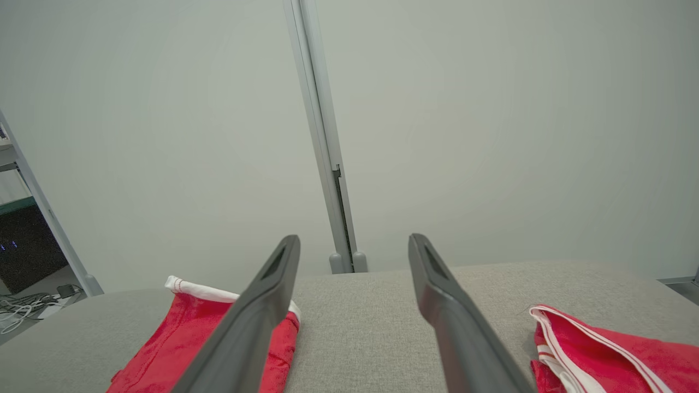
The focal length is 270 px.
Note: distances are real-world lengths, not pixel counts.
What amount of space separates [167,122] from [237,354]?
2.883ft

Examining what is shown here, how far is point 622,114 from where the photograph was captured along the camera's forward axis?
1.875 ft

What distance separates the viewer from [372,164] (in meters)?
0.697

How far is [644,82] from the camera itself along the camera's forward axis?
54.2 centimetres

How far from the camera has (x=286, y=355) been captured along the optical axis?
0.274m

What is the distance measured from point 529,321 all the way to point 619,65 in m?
0.636

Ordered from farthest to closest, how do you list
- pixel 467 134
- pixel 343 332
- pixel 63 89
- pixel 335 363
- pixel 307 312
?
pixel 63 89, pixel 467 134, pixel 307 312, pixel 343 332, pixel 335 363

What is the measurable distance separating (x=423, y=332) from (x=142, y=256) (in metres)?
1.009

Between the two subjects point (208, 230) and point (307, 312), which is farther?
point (208, 230)

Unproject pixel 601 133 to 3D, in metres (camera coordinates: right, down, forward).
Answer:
(0.578, -0.198, 0.592)

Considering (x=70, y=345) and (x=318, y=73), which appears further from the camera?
(x=318, y=73)

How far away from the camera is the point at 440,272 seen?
90 millimetres

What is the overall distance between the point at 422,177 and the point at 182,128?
0.668m

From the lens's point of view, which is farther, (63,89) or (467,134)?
(63,89)

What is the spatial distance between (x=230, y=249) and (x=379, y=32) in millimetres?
728

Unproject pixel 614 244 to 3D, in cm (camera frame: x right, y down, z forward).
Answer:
(69.1, 6.3, 67.4)

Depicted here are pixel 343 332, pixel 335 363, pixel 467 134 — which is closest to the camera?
pixel 335 363

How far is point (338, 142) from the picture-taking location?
2.265 feet

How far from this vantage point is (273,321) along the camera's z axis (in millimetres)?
80

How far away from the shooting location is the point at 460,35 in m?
0.569

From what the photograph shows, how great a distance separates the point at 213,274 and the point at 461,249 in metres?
0.790

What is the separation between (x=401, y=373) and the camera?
0.255 m

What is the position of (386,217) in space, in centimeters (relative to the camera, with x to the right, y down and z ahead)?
(10.5, -0.6, 74.3)
